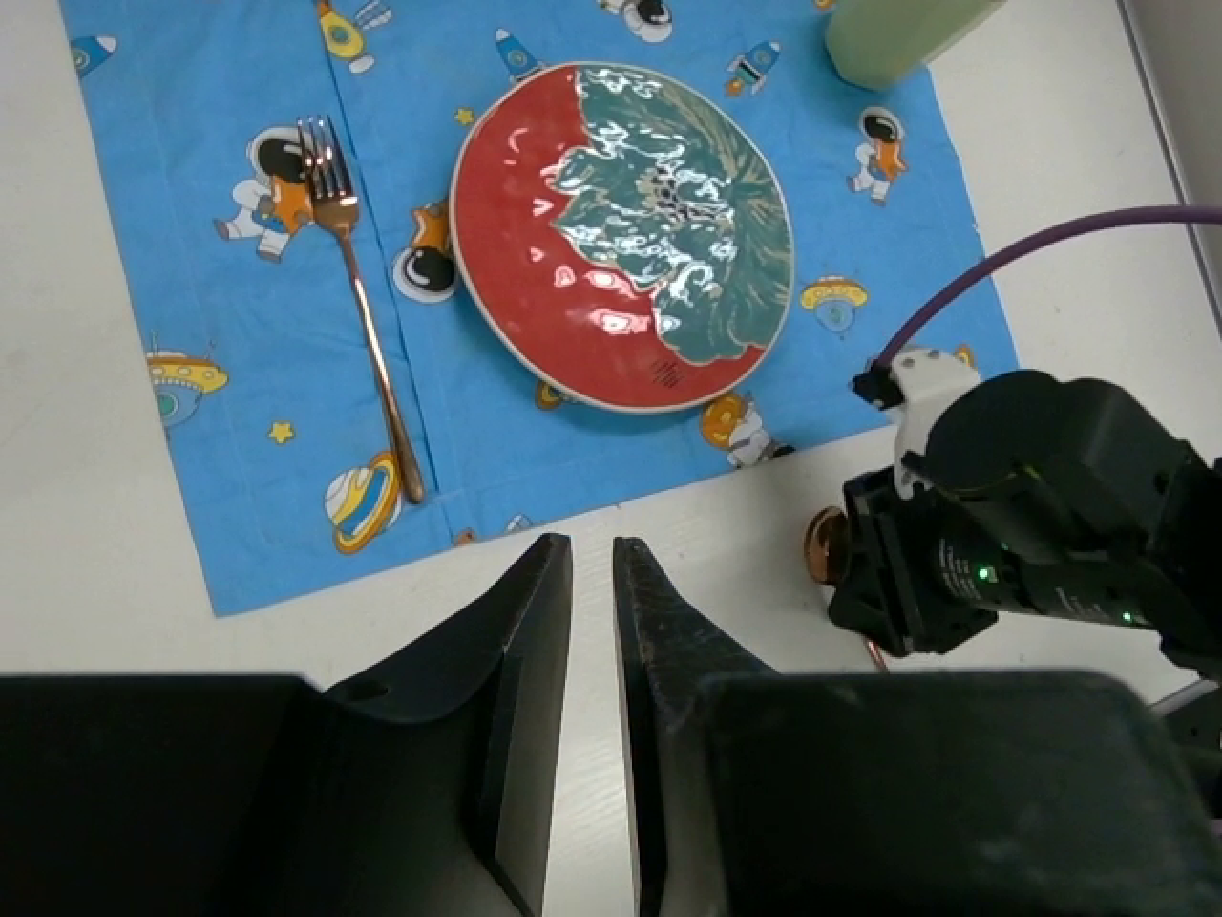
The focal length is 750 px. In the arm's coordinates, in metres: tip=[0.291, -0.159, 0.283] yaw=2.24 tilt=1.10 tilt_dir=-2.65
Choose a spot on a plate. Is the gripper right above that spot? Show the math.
Plate: pixel (621, 234)
Going straight down, the gripper lands at: (446, 586)
Offset right in the picture: about 0.096 m
Offset up in the picture: about 0.211 m
Picture right, in the arm's axes = (cos(yaw), sin(yaw)) = (cos(2.24), sin(2.24)) = (-0.620, 0.784)
Picture up, in the arm's axes = (-sin(yaw), cos(yaw)) = (-0.784, -0.620)
Move = offset right * picture right + offset up * picture up = 0.096 * (-0.620, 0.784) + 0.211 * (-0.784, -0.620) = (-0.225, -0.056) m
New position = tip + move = (0.291, -0.159) + (-0.225, -0.056) = (0.066, -0.215) m
Length of the move = sqrt((-0.225)^2 + (-0.056)^2) = 0.232 m
Lined up (within 0.02 m)? 0.232 >= 0.02, so no
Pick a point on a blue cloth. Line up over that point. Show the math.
Blue cloth: pixel (197, 86)
Going straight down, the gripper lands at: (446, 586)
Offset right in the picture: about -0.141 m
Offset up in the picture: about 0.262 m
Picture right, in the arm's axes = (cos(yaw), sin(yaw)) = (cos(2.24), sin(2.24)) = (-0.620, 0.784)
Picture up, in the arm's axes = (-sin(yaw), cos(yaw)) = (-0.784, -0.620)
Move = offset right * picture right + offset up * picture up = -0.141 * (-0.620, 0.784) + 0.262 * (-0.784, -0.620) = (-0.118, -0.273) m
New position = tip + move = (0.291, -0.159) + (-0.118, -0.273) = (0.173, -0.432) m
Length of the move = sqrt((-0.118)^2 + (-0.273)^2) = 0.297 m
Lined up already (within 0.02 m)? 0.297 >= 0.02, so no
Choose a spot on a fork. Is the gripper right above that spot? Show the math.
Fork: pixel (333, 195)
Going straight down, the gripper lands at: (446, 586)
Offset right in the picture: about -0.070 m
Offset up in the picture: about 0.212 m
Picture right, in the arm's axes = (cos(yaw), sin(yaw)) = (cos(2.24), sin(2.24)) = (-0.620, 0.784)
Picture up, in the arm's axes = (-sin(yaw), cos(yaw)) = (-0.784, -0.620)
Move = offset right * picture right + offset up * picture up = -0.070 * (-0.620, 0.784) + 0.212 * (-0.784, -0.620) = (-0.123, -0.186) m
New position = tip + move = (0.291, -0.159) + (-0.123, -0.186) = (0.168, -0.345) m
Length of the move = sqrt((-0.123)^2 + (-0.186)^2) = 0.223 m
Lined up (within 0.02 m)? 0.223 >= 0.02, so no
